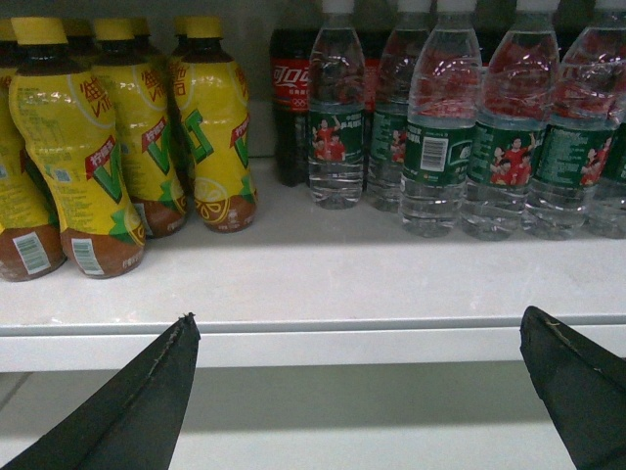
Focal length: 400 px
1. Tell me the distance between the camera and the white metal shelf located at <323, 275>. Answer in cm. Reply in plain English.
It's roughly 35.2 cm from the lens.
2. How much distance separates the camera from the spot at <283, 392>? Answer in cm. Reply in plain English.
Roughly 53.9 cm from the viewpoint.
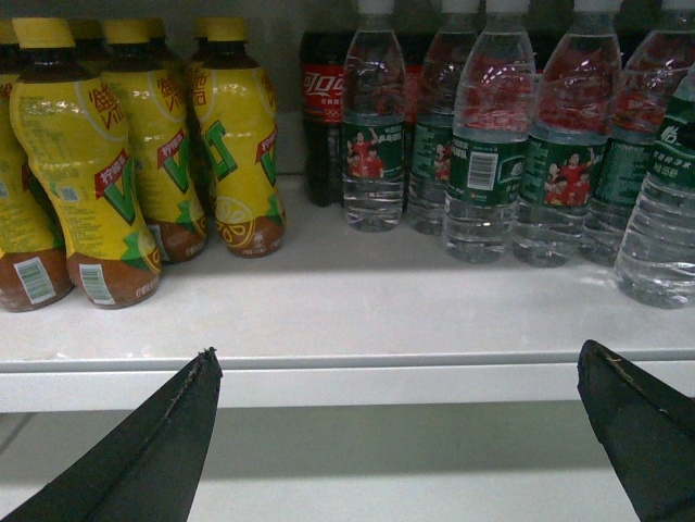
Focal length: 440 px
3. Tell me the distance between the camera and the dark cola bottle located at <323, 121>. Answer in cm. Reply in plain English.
It's roughly 45.7 cm from the lens.
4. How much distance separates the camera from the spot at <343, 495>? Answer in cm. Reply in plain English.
Roughly 47.4 cm from the viewpoint.
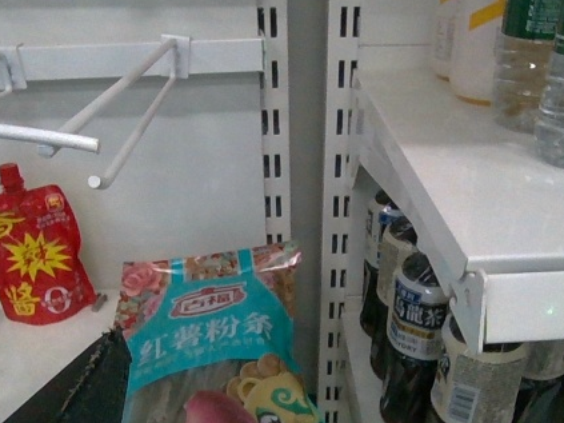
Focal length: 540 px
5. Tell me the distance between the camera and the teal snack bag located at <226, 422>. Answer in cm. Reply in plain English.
It's roughly 38.7 cm from the lens.
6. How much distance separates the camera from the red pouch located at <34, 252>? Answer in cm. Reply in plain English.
Roughly 54.6 cm from the viewpoint.
